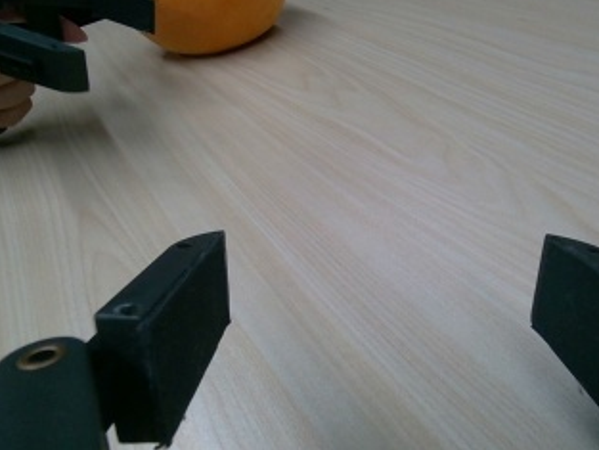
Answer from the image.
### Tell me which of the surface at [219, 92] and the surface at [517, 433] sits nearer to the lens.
The surface at [517, 433]

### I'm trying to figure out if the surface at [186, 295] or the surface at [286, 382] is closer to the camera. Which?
The surface at [186, 295]

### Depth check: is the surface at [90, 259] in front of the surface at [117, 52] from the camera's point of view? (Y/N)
Y

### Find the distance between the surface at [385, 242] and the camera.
About 18.7 cm

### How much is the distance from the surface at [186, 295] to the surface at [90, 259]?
About 16.5 cm

